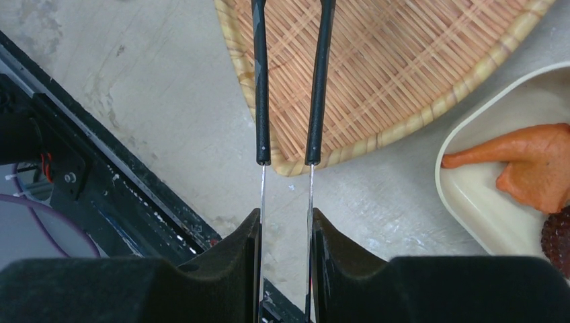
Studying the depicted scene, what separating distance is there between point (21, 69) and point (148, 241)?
289 millimetres

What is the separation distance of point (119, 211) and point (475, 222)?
36.8 centimetres

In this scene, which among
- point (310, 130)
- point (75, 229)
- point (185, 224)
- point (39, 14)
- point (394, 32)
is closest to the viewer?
point (310, 130)

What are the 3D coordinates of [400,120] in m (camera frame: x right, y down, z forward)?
(0.071, -0.029, 0.189)

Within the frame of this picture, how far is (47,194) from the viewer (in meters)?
0.405

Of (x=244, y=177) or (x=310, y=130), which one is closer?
(x=310, y=130)

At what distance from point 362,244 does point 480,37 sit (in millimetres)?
165

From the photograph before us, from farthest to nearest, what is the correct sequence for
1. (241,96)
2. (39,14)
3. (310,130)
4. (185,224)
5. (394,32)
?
1. (39,14)
2. (185,224)
3. (241,96)
4. (394,32)
5. (310,130)

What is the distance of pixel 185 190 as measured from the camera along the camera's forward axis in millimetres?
308

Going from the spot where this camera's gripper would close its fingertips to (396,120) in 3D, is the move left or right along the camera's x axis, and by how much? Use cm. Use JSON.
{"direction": "right", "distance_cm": 7.1}

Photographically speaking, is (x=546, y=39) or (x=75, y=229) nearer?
(x=546, y=39)

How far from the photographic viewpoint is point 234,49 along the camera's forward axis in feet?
0.688

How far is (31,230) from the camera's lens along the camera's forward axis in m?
0.436

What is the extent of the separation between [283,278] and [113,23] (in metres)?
0.312

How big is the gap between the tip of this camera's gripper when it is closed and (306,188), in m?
0.104

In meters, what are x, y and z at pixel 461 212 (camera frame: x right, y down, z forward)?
(0.110, 0.031, 0.187)

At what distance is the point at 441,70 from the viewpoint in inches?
7.04

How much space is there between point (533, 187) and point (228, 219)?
0.242m

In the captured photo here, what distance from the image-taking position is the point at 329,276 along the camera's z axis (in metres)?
0.073

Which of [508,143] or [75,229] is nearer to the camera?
[508,143]

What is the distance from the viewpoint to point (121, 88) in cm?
31.4

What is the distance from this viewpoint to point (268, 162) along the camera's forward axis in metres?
0.123

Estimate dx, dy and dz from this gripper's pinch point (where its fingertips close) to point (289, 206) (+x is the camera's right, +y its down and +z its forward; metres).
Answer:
(0.001, 0.011, 0.113)

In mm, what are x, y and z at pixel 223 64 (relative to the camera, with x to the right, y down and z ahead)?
(-59, -90, 258)

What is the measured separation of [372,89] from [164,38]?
0.205 m

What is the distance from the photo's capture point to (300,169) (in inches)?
7.99

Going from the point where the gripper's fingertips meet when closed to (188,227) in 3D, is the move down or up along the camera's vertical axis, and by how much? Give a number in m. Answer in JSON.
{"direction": "down", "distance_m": 0.041}
